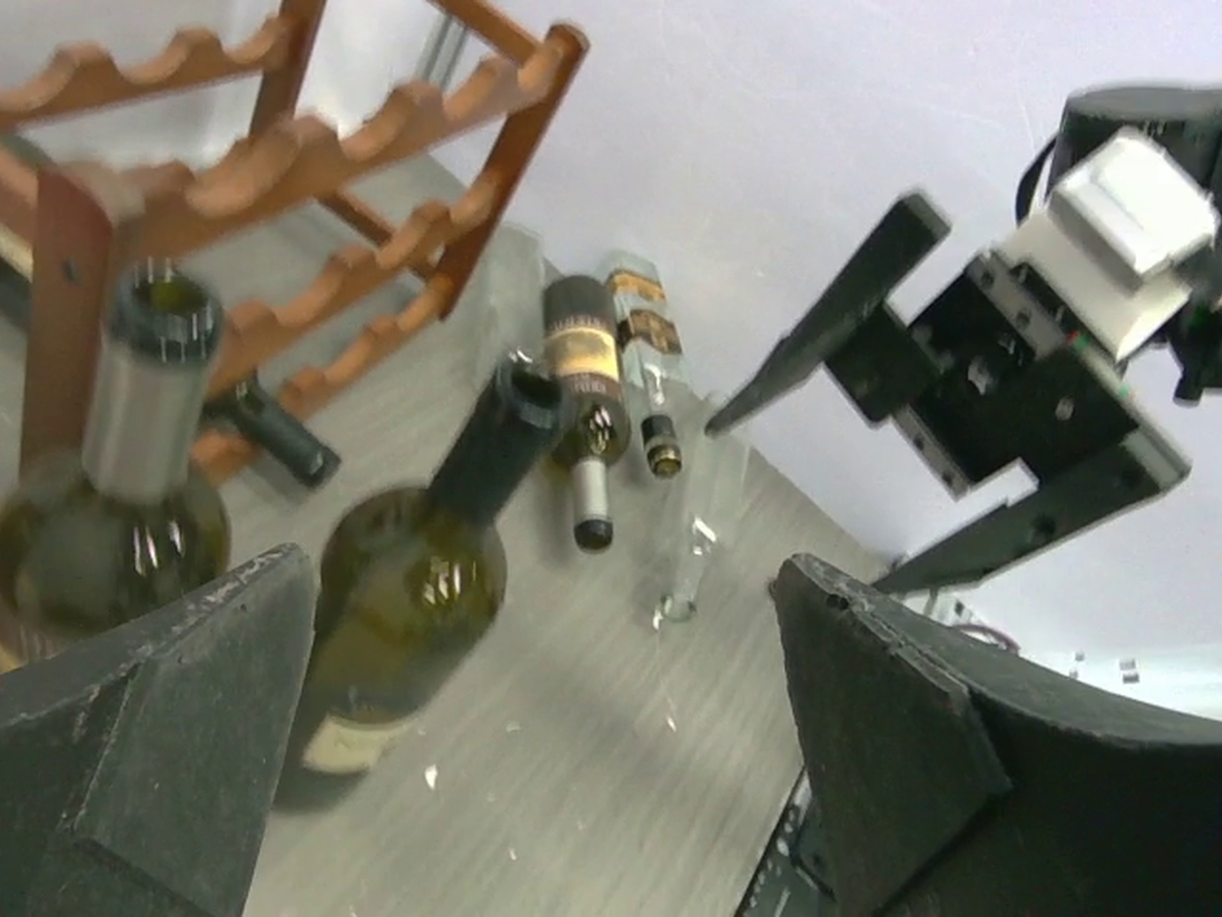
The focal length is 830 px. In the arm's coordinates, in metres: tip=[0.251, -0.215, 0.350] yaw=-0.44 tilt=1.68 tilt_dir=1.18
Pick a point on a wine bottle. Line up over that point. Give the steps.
Wine bottle: pixel (411, 564)
Where the gripper would land: below the image
Error right in the image ≈ 0.006 m
Error up in the image ≈ 0.097 m
Image right, in the arm's axes = (cos(yaw), sin(yaw)) = (cos(-0.44), sin(-0.44)) = (0.905, -0.426)
Image up, in the arm's axes = (-sin(yaw), cos(yaw)) = (0.426, 0.905)
Move = error right × image right + error up × image up = 0.006 × (0.905, -0.426) + 0.097 × (0.426, 0.905) = (0.047, 0.085) m
Goal = tip + move = (0.251, -0.215) + (0.047, 0.085) = (0.298, -0.130) m
Distance to move = √(0.047² + 0.085²) = 0.097 m
Lined up before the move (within 0.02 m)? 0.097 ≥ 0.02, so no
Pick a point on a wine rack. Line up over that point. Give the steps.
Wine rack: pixel (102, 214)
Where the gripper would land: below the image
Error right in the image ≈ -0.123 m
Error up in the image ≈ 0.141 m
Image right, in the arm's axes = (cos(yaw), sin(yaw)) = (cos(-0.44), sin(-0.44)) = (0.905, -0.426)
Image up, in the arm's axes = (-sin(yaw), cos(yaw)) = (0.426, 0.905)
Move = error right × image right + error up × image up = -0.123 × (0.905, -0.426) + 0.141 × (0.426, 0.905) = (-0.051, 0.180) m
Goal = tip + move = (0.251, -0.215) + (-0.051, 0.180) = (0.200, -0.035) m
Distance to move = √((-0.051)² + 0.180²) = 0.187 m
Lined up before the move (within 0.02 m)? 0.187 ≥ 0.02, so no
